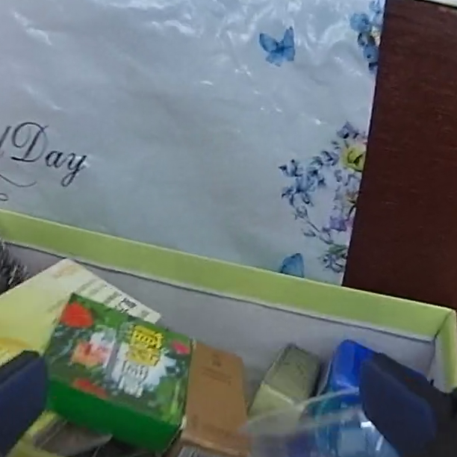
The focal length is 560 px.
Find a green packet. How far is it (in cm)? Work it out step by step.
Position in the image: (115, 367)
Edge pixels: (47, 348), (185, 400)
Size in the image = √((185 − 47)² + (400 − 348)²) = 147 px
True size ≈ 6.0 cm
Depth = focal length × true size ÷ size in the image = 560 × 6.0 ÷ 147 = 22.9 cm
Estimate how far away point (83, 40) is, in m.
0.302
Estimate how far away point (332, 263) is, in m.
0.291
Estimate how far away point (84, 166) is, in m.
0.325
